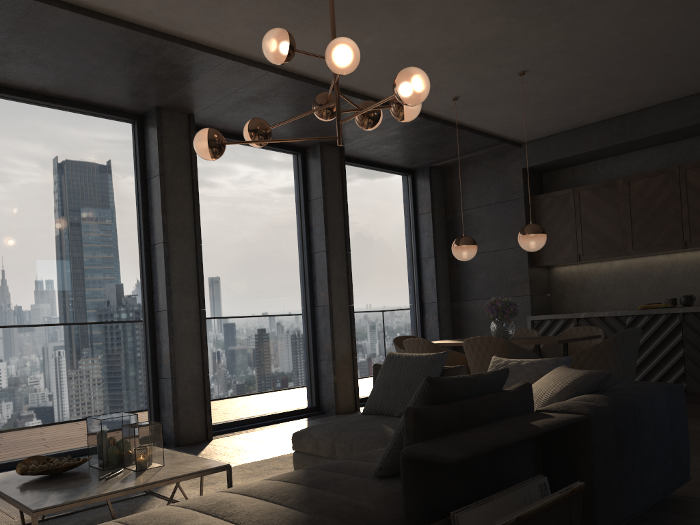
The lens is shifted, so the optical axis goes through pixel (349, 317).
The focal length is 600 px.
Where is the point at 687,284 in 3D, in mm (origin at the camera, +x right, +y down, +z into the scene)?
(3646, -365, 6525)

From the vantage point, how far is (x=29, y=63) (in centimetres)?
437

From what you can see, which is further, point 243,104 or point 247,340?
point 247,340

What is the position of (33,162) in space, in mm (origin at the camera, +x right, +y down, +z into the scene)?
(-2561, -1257, 4879)

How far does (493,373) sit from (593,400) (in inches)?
21.2

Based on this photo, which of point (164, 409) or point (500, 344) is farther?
point (164, 409)

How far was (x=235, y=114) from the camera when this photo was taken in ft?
18.5

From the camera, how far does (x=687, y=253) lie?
6516mm

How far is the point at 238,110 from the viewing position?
554cm

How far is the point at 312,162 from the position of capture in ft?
22.1

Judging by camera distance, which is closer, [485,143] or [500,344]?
[500,344]

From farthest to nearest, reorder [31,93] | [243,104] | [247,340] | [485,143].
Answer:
1. [485,143]
2. [247,340]
3. [243,104]
4. [31,93]

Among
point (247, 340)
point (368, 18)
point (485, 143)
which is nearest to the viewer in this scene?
point (368, 18)

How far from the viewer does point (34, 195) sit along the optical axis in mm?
4876

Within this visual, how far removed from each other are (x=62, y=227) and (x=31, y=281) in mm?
520

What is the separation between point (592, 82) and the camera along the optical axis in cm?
551

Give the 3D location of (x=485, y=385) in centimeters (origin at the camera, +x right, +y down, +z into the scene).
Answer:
(54, 27, 240)

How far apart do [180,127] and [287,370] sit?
8.79ft

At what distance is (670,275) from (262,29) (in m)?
5.05

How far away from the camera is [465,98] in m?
5.71

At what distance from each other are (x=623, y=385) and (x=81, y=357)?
13.7 feet

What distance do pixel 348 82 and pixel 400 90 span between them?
2322 millimetres

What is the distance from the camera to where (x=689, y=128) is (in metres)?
6.09
